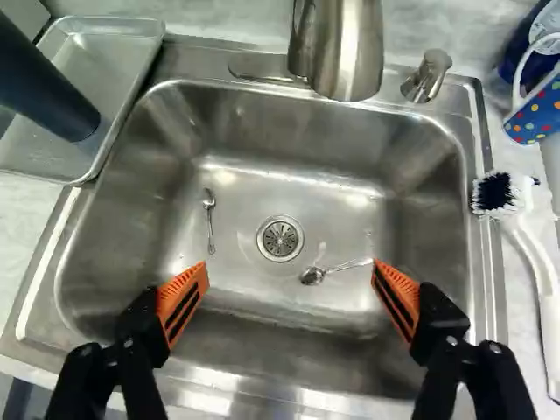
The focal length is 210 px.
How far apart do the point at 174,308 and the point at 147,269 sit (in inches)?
14.86

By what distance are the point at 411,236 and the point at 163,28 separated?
1.925 feet

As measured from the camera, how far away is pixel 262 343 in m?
0.339

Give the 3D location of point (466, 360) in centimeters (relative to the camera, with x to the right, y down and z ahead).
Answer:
(8.6, 6.9, 9.9)

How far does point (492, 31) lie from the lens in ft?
1.015

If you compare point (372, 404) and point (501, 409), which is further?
point (372, 404)

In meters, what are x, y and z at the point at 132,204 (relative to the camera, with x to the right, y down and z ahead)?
(-0.284, -0.025, 0.378)

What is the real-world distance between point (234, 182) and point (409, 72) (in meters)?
0.420

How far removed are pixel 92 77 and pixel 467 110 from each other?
25.68 inches

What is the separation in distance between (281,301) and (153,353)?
367 millimetres

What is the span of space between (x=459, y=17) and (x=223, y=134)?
452mm

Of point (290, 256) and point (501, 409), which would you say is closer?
point (501, 409)

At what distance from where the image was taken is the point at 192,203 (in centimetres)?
50.5

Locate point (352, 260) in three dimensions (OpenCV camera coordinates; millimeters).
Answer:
(147, 97, 482)

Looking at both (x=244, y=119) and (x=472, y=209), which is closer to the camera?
(x=472, y=209)

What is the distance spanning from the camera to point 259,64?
35.6 centimetres

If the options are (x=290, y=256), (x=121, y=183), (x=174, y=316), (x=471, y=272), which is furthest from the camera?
(x=290, y=256)

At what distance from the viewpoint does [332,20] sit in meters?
0.125

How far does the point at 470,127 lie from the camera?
333mm

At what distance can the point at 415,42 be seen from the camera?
1.145ft

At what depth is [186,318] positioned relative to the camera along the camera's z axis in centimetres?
14.8

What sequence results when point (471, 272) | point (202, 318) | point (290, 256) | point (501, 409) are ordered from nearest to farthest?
point (501, 409)
point (471, 272)
point (202, 318)
point (290, 256)

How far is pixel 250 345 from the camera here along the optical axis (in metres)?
0.326
